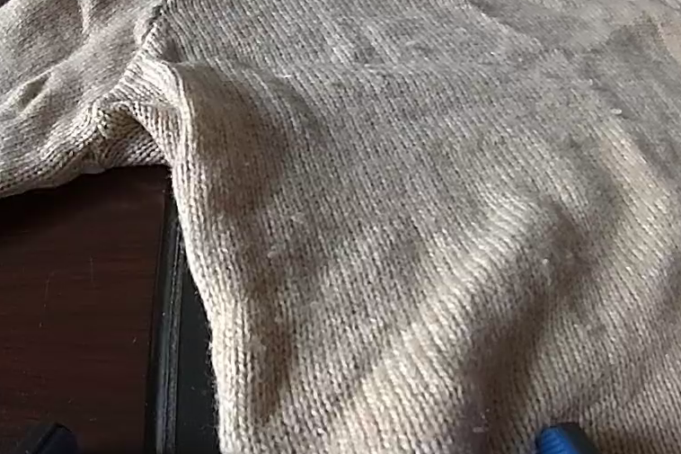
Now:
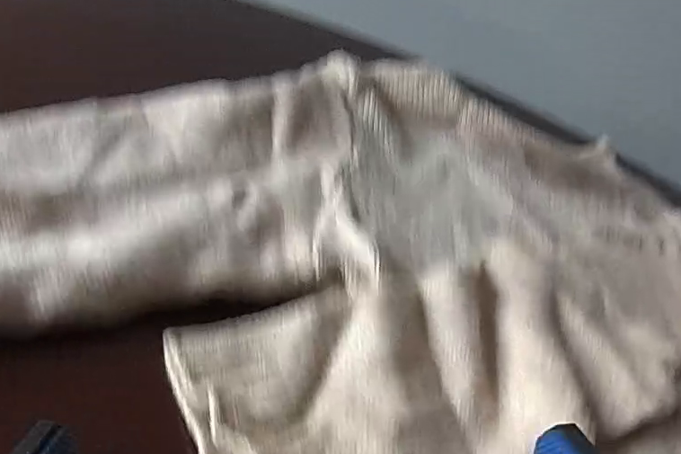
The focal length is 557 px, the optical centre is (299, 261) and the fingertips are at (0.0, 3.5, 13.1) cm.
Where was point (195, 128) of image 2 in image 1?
out of view
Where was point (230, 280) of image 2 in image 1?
[3, 183]
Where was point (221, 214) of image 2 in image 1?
[3, 118]
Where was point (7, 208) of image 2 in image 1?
out of view
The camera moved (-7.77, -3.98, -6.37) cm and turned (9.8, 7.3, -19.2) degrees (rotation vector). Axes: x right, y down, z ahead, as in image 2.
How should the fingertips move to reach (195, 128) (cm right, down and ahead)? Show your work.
In image 1: out of view, so can't triangulate
Depth ≈ 27.8 cm
Right of the camera ≈ -5.4 cm
Down from the camera ≈ -6.9 cm
Offset = (right, down, depth) − fingertips = (-5.4, -6.9, 27.8) − (0.0, 3.5, 13.1) = (-5.4, -10.4, 14.7) cm
Is that point where the fingertips would close? no
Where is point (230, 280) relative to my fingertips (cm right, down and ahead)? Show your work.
In image 1: (3, 183)
Lens distortion: too large to triangulate
Depth ≈ 21.5 cm
Right of the camera = (x − centre x) × depth / focal length = (230 − 299) × 21.5 / 557 = -2.7 cm
Down from the camera = (y − centre y) × depth / focal length = (280 − 261) × 21.5 / 557 = 0.7 cm
Offset = (right, down, depth) − fingertips = (-2.7, 0.7, 21.5) − (0.0, 3.5, 13.1) = (-2.7, -2.8, 8.4) cm
Is that point where the fingertips would close? no
